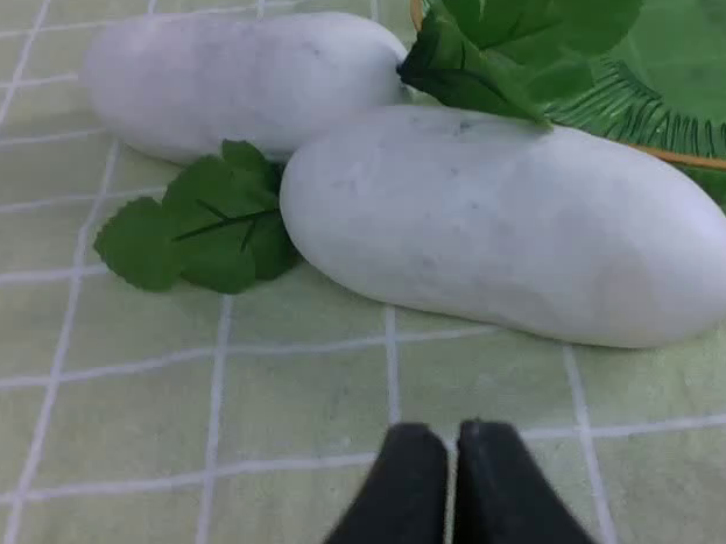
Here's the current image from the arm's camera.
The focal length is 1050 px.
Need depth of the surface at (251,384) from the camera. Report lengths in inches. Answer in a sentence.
The depth is 11.4 in.
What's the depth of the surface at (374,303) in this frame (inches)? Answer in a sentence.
That's 12.0 in.
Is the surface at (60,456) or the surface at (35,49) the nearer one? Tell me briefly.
The surface at (60,456), I think.
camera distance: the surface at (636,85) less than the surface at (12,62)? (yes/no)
Yes
